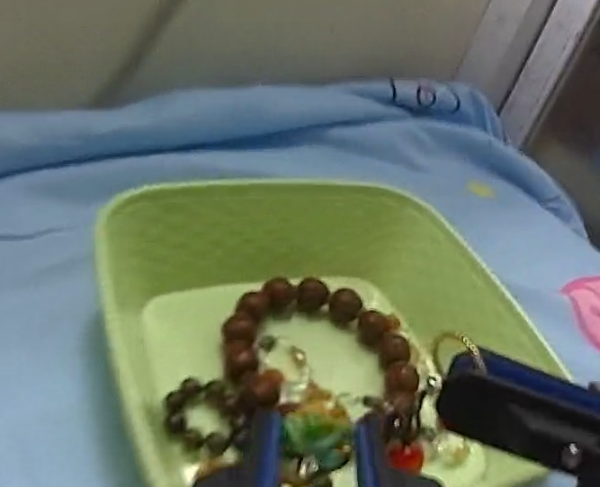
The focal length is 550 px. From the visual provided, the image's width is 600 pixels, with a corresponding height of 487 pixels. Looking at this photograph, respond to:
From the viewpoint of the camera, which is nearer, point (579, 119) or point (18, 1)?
point (18, 1)

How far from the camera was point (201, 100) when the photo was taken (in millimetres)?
339

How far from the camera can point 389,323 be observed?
261 mm

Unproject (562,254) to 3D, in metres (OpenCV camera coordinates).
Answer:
(0.207, 0.005, 0.403)

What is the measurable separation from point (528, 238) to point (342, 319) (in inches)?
8.50

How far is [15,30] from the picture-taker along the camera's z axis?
266mm

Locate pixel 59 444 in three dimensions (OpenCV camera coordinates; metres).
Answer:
(-0.091, 0.073, 0.185)

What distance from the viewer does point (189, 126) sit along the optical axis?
332mm

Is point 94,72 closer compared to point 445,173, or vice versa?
point 94,72

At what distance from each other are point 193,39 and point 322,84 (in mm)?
138

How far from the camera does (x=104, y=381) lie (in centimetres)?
21.3

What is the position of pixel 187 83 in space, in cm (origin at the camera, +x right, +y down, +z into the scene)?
(-7.8, -11.2, 36.9)

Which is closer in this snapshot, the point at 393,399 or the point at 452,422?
the point at 452,422

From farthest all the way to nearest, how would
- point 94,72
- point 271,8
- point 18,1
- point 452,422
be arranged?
point 271,8 → point 94,72 → point 18,1 → point 452,422

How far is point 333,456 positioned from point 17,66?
0.280 metres

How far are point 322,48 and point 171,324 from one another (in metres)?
0.279

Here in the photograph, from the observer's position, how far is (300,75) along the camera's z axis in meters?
0.433

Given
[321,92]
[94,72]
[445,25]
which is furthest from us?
[445,25]

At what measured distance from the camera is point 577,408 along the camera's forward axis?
0.127 m

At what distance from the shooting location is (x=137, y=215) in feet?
0.766

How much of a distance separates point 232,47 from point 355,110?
0.111 metres

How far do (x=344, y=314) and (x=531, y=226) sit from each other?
0.785 ft

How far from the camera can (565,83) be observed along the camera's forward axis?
54.3 cm
